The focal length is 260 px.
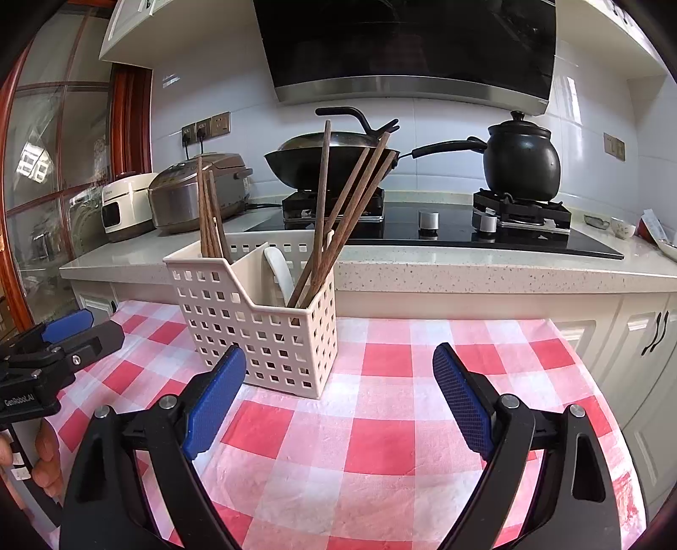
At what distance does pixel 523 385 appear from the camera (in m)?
0.217

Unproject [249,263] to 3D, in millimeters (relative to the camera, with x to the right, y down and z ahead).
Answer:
(-84, -15, 231)

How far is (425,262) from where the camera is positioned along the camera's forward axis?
30.5cm

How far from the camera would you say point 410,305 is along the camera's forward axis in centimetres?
34.5

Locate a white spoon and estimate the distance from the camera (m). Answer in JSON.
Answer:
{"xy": [279, 273], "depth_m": 0.249}

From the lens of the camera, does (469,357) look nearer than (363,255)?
Yes

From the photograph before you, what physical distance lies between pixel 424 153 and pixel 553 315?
1.379ft

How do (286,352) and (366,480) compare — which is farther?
(286,352)

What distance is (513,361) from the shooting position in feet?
0.835

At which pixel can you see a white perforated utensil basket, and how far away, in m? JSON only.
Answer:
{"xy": [257, 322], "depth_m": 0.210}

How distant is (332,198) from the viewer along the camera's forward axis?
0.526 m

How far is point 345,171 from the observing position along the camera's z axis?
0.471m

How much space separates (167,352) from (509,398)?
1.284ft

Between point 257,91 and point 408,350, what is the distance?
0.993 meters

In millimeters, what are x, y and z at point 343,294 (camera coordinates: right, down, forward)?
(5, 20, 353)

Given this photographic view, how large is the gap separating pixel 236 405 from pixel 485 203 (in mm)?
639

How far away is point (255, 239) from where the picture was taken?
0.267m

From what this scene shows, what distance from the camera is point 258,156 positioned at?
0.865 meters

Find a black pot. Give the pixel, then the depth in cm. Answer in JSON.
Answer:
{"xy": [518, 158], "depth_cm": 42.9}

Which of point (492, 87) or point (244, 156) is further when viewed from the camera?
point (244, 156)
